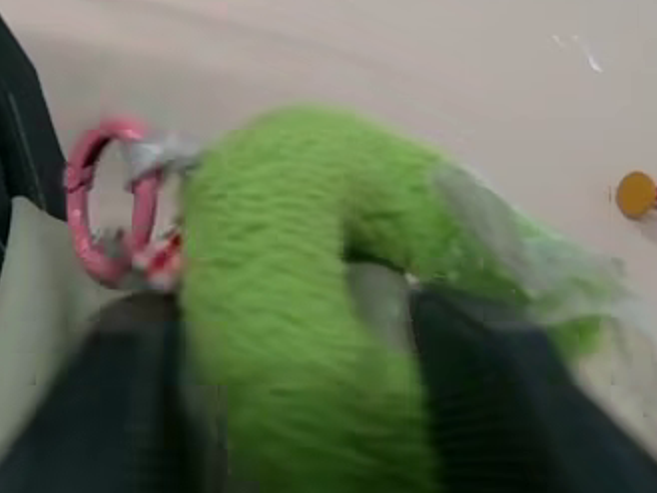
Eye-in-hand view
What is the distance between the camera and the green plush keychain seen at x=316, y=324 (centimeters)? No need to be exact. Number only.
8
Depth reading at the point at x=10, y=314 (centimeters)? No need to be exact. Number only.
9
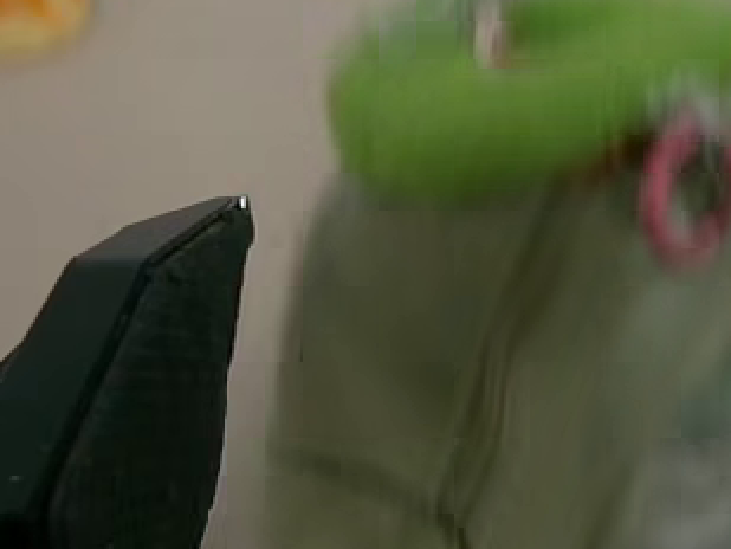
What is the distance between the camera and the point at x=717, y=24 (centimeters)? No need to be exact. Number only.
15
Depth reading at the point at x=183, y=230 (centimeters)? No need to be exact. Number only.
9
